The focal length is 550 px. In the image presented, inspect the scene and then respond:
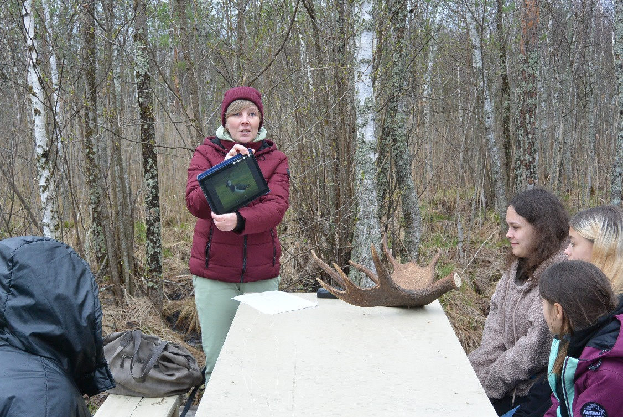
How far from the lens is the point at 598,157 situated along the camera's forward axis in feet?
31.9

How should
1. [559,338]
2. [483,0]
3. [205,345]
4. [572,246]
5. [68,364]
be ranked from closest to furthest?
[68,364] → [559,338] → [572,246] → [205,345] → [483,0]

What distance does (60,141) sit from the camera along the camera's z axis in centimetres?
450

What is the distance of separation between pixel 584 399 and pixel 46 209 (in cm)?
358

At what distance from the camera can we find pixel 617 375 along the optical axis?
1.60 metres

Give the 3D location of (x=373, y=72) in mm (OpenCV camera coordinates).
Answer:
(444, -981, 3938)

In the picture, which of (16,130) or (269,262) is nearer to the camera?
(269,262)

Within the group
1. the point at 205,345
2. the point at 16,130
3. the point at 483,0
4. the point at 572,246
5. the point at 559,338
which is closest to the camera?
the point at 559,338

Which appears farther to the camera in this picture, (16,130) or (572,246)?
(16,130)

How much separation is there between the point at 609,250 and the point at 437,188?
18.9 feet

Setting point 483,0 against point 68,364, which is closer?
point 68,364

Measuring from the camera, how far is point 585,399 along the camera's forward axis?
1628mm

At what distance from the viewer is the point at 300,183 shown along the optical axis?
4461 millimetres

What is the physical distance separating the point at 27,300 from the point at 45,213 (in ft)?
9.38

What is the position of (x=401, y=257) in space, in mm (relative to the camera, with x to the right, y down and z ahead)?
(879, 476, 5324)

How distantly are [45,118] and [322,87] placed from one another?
1992 millimetres

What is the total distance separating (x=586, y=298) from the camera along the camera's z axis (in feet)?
5.88

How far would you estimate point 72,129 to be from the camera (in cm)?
427

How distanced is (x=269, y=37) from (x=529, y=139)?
2675mm

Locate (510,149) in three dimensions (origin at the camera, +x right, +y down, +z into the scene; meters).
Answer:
(2.50, -0.74, 6.86)

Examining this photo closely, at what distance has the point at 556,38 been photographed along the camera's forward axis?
10344mm

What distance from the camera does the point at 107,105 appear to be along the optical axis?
6.06 m

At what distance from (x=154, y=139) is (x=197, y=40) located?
7.88 ft
